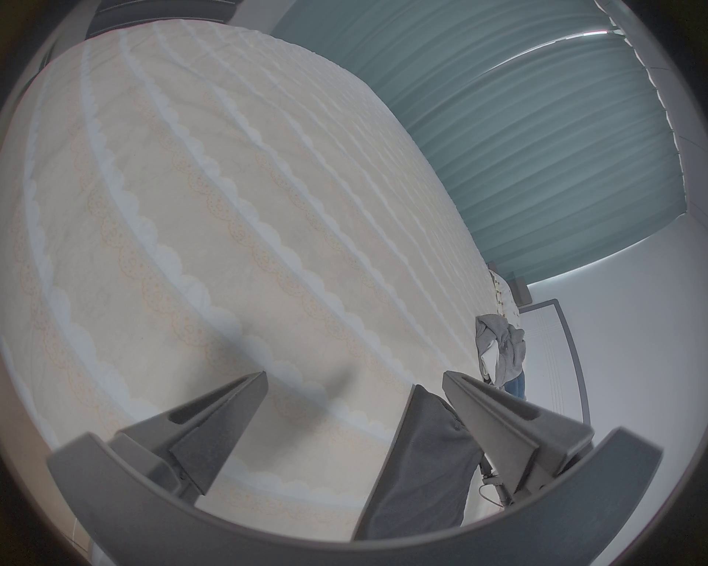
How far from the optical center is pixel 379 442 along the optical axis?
16.2cm

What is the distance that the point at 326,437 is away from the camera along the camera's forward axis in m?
0.131

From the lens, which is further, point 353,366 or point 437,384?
point 437,384

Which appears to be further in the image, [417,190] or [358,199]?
[417,190]

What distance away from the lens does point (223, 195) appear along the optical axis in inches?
5.28

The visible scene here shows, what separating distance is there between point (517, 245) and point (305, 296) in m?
1.831

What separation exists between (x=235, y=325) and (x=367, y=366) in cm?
13.0

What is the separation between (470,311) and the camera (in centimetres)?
52.0

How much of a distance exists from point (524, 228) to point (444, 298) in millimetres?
1480

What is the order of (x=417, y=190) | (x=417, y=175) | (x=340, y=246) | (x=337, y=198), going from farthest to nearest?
(x=417, y=175)
(x=417, y=190)
(x=337, y=198)
(x=340, y=246)

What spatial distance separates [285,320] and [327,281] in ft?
0.192

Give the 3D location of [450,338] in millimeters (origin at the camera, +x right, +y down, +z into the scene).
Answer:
(194, 111, 348)

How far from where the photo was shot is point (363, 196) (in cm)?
28.3

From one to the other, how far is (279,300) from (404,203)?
35.7cm

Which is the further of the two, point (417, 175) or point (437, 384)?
point (417, 175)

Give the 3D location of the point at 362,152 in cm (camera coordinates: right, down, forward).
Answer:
(2.0, -26.5, 34.2)

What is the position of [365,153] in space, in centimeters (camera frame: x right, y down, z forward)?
(2.7, -27.0, 35.3)

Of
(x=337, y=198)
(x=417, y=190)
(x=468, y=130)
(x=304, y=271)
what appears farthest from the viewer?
(x=468, y=130)

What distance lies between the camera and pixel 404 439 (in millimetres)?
171

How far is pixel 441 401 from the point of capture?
243 mm

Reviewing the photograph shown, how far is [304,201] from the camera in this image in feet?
0.643

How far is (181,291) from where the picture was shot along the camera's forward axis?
0.321ft

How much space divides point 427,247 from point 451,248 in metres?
0.227
